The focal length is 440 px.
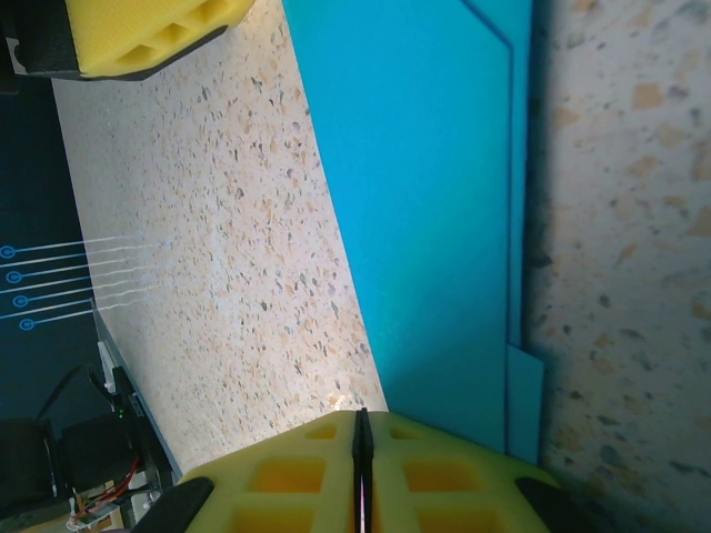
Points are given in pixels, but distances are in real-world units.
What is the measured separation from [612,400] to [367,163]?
5.4 centimetres

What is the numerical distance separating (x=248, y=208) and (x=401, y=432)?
0.086 metres

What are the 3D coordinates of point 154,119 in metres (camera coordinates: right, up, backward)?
(-0.094, 0.071, -0.201)

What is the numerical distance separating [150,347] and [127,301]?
7.1 cm

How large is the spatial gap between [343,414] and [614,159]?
6.4cm

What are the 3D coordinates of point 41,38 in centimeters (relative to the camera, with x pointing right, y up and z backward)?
(-7.6, 5.6, -10.4)

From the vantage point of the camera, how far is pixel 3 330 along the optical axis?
0.610m

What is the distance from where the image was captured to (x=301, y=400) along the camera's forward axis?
132mm

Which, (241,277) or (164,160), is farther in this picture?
(164,160)

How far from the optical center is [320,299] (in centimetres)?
11.1

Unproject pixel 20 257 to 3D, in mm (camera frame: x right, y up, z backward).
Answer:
(-468, 19, -598)

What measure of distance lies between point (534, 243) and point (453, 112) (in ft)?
0.073

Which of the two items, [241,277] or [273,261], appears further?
[241,277]

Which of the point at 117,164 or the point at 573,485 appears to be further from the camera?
the point at 117,164

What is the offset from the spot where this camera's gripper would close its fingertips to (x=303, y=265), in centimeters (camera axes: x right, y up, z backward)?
(-1.5, 3.6, -2.2)

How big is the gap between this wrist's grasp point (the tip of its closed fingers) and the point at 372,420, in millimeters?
12

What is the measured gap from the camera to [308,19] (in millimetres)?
84

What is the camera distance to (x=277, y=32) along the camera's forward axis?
0.103m

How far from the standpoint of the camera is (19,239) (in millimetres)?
591

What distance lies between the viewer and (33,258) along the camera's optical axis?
1.988 feet

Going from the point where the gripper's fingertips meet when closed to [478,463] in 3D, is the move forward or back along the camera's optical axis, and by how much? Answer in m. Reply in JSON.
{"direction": "back", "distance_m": 0.026}

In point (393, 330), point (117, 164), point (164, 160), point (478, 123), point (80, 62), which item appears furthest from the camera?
point (117, 164)

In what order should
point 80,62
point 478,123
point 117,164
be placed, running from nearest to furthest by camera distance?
point 478,123 < point 80,62 < point 117,164

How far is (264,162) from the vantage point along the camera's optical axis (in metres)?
0.121

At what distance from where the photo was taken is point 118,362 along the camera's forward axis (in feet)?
1.739

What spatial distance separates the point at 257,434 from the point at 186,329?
85mm

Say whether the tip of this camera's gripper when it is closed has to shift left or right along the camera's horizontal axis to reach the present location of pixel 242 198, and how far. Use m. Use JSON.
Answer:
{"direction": "left", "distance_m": 0.038}
